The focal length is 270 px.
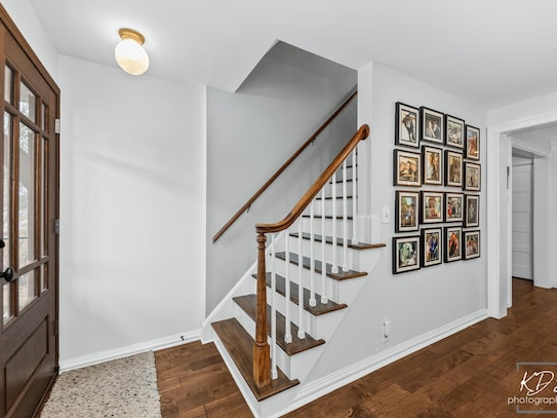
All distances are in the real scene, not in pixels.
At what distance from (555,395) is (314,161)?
2.49 meters

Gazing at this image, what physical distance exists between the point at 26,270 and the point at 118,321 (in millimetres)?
879

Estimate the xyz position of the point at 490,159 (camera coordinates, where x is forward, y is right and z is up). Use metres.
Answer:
(2.84, 2.24, 0.52)

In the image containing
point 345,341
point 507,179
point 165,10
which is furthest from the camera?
point 507,179

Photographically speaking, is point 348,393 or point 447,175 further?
point 447,175

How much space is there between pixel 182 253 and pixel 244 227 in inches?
23.4

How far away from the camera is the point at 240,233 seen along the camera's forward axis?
2.47 metres

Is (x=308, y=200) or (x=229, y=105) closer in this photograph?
(x=308, y=200)

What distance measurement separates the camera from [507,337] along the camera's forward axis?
2.42 metres

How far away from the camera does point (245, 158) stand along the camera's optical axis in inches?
97.8

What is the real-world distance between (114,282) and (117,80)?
5.12 feet

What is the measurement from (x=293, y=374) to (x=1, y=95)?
1.98 m

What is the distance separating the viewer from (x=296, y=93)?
2.76 m

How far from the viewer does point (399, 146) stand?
6.88ft

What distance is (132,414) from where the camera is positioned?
1.48 m

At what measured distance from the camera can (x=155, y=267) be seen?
7.12 ft

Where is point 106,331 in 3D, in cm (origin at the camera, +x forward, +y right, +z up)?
(201, -132, -93)

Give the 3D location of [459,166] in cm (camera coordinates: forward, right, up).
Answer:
(254, 171, 40)

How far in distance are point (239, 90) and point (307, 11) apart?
1.14 metres

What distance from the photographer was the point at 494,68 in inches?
80.0

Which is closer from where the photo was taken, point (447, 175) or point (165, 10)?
point (165, 10)

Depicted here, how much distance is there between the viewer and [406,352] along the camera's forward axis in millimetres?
2134

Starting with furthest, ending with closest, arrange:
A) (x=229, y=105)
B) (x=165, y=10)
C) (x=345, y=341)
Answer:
(x=229, y=105) > (x=345, y=341) > (x=165, y=10)
